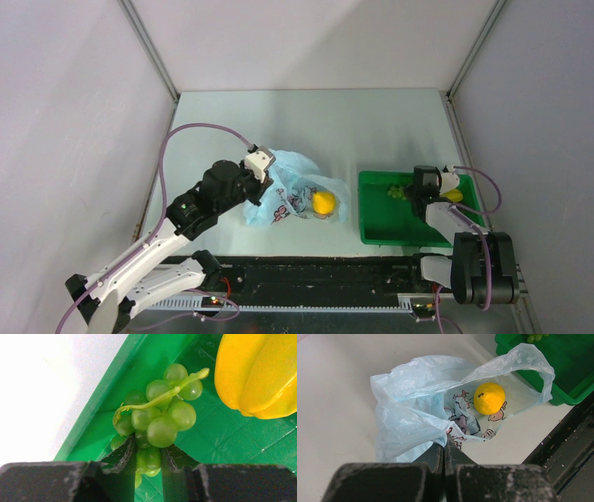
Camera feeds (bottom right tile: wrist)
(1) Tell me the width of the round yellow fruit at 489,398 in the real world.
Solution: Close to 70 millimetres.
(2) Which of the round yellow fruit at 489,398 and the green tray at 566,372 is at the greater distance from the camera?
Solution: The green tray is further away.
